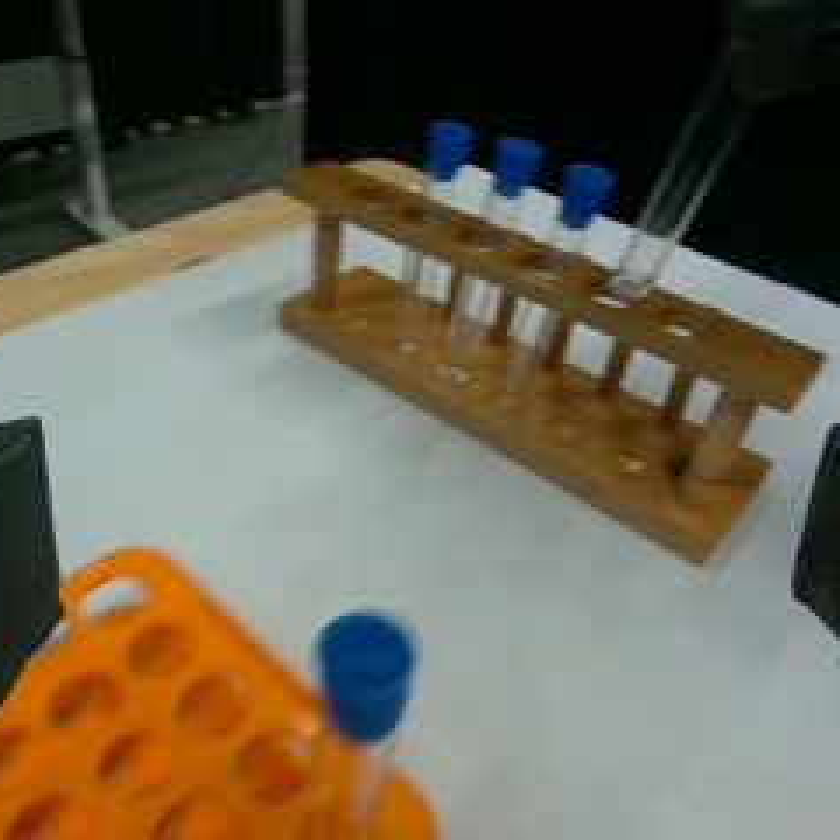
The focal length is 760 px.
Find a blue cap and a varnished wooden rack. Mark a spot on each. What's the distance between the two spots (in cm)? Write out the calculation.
Blue cap: pixel (365, 649), depth ≈ 12.3 cm
Varnished wooden rack: pixel (670, 474), depth ≈ 31.9 cm
Difference across the image ≈ 13.2 cm
Depth difference = 31.9 - 12.3 = 19.6 cm
Straight-line distance = √(difference across the image² + depth difference²) = √(13.2² + 19.6²) = 23.6 cm
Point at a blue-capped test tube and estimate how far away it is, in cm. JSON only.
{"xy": [519, 152], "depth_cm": 29.4}
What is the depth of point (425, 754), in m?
0.233
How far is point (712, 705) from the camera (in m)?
0.252
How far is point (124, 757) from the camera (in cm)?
18.2
